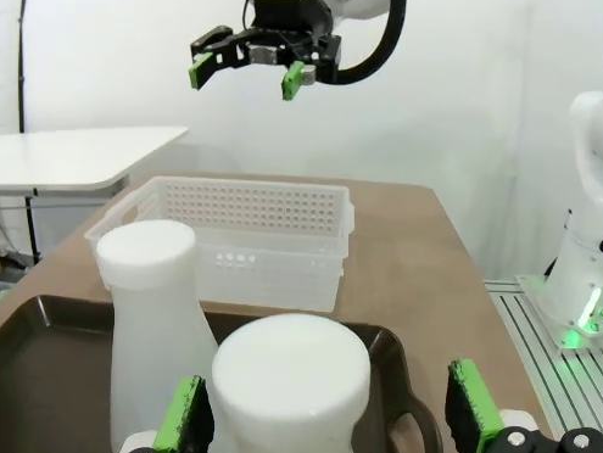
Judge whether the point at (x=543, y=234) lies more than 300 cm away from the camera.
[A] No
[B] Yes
A
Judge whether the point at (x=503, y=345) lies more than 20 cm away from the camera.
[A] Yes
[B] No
A
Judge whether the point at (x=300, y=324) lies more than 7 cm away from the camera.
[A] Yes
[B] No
A
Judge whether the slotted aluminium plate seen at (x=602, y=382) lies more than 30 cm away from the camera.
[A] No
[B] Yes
B
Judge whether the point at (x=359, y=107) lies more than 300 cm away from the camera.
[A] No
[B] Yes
A
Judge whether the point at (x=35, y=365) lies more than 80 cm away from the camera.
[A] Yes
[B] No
B
